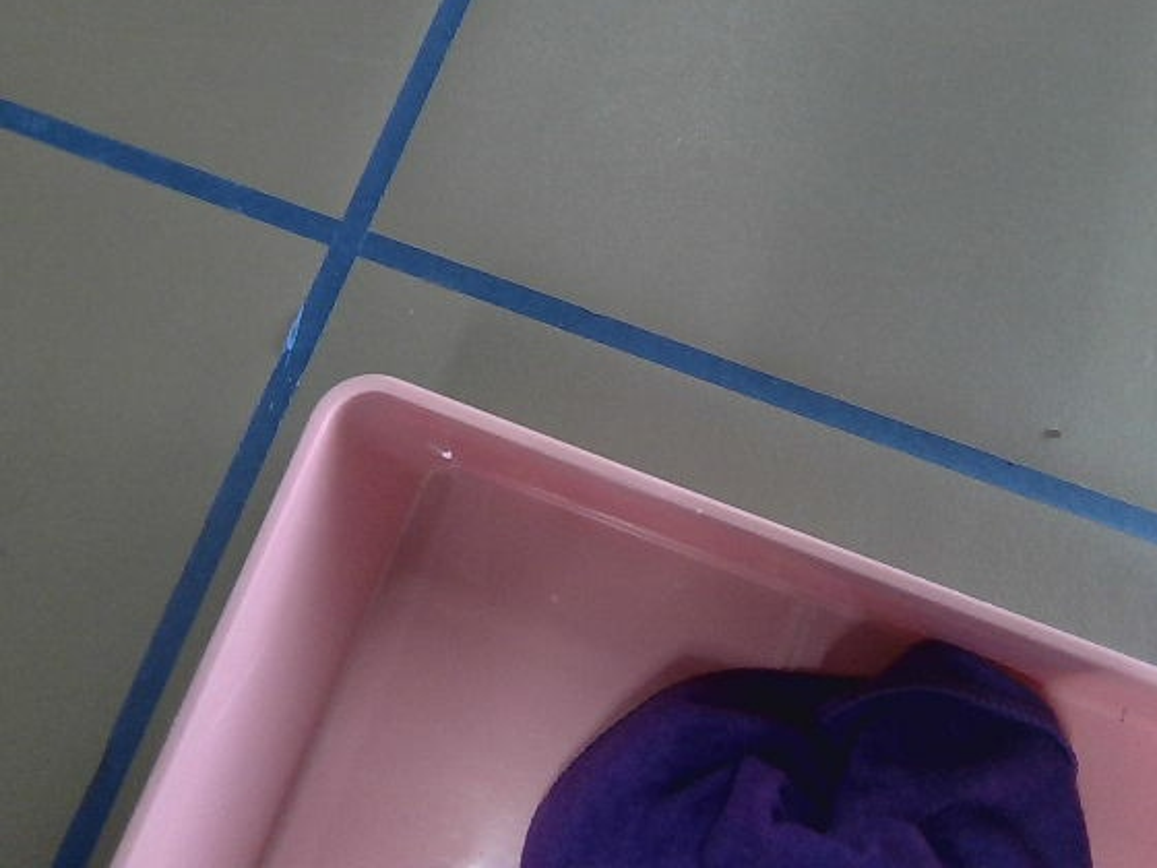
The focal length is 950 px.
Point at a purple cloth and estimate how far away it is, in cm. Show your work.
Position in the image: (827, 767)
Opposite edges: (581, 754), (1073, 754)
Apparent size = 1073 - 581 = 492 px
True size ~ 15.8 cm
Distance = focal length * true size / apparent size = 950 * 15.8 / 492 = 30.5 cm
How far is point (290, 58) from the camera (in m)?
0.353
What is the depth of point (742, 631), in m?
0.323
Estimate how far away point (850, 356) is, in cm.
34.6
